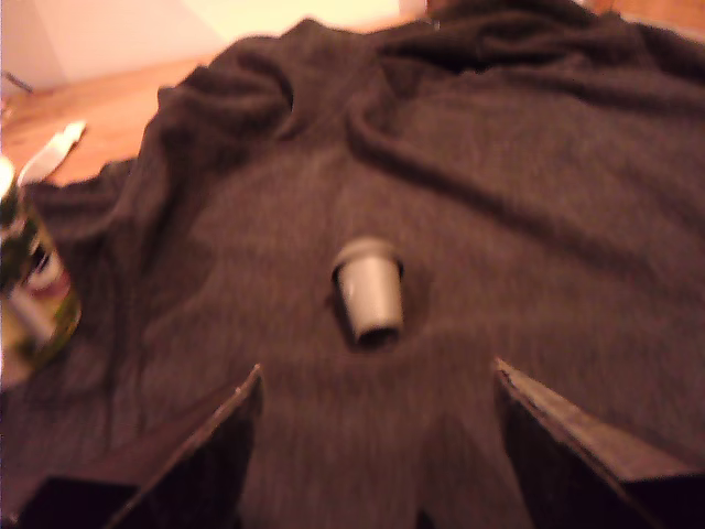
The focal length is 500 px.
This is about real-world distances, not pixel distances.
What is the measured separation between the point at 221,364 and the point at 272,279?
0.056 m

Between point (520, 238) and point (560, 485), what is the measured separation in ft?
0.654

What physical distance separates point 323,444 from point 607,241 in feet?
0.611

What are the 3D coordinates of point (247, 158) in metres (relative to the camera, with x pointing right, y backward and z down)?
(-0.072, -0.350, -0.075)

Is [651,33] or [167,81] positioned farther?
[167,81]

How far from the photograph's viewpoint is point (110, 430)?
20.4cm

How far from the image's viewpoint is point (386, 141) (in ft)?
1.134

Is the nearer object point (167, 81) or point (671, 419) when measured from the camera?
point (671, 419)

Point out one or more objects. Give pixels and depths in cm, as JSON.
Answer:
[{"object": "capsule", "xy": [368, 288], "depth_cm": 21.8}, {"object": "cup", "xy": [33, 298], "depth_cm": 21.6}]

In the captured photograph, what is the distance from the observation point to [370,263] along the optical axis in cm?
22.4

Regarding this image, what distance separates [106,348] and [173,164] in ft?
0.437

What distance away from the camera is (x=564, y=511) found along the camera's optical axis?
0.094 m

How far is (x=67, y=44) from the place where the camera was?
512 millimetres

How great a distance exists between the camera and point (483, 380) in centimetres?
20.9

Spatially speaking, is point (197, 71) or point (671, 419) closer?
point (671, 419)

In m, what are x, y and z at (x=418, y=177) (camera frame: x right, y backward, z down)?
(0.044, -0.326, -0.057)

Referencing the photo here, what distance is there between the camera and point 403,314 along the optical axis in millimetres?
241

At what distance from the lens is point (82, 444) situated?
0.200 metres
